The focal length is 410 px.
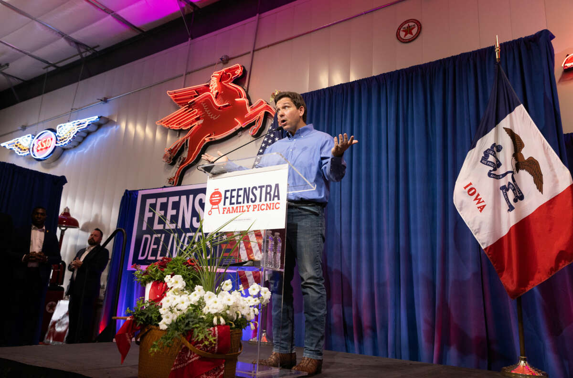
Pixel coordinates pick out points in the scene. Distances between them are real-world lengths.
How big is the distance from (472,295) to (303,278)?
154 cm

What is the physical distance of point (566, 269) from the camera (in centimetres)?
257

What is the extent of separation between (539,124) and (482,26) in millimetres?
1213

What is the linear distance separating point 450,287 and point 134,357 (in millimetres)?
2166

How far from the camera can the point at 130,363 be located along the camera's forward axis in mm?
2055

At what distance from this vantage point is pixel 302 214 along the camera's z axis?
200 cm

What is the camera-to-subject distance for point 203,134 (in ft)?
17.5

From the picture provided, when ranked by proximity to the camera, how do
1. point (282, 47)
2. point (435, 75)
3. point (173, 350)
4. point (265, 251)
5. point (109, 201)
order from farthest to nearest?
1. point (109, 201)
2. point (282, 47)
3. point (435, 75)
4. point (265, 251)
5. point (173, 350)

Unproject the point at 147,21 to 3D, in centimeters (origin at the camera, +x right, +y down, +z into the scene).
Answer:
(-219, -264, 640)

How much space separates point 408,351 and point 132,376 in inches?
82.1

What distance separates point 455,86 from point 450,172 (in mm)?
772

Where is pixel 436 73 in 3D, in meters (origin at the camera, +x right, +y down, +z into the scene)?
(1.29, -0.99, 3.50)

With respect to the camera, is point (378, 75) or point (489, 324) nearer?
point (489, 324)

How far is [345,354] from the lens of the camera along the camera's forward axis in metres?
2.91

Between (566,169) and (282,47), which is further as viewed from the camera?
(282,47)

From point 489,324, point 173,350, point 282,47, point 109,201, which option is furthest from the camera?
point 109,201

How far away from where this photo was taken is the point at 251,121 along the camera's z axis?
479 cm

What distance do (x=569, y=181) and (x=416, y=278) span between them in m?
1.26

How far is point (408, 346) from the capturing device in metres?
3.03

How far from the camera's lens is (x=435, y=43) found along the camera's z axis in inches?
149

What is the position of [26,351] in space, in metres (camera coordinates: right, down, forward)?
(-1.45, 0.90, 2.27)

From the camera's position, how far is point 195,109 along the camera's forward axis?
215 inches
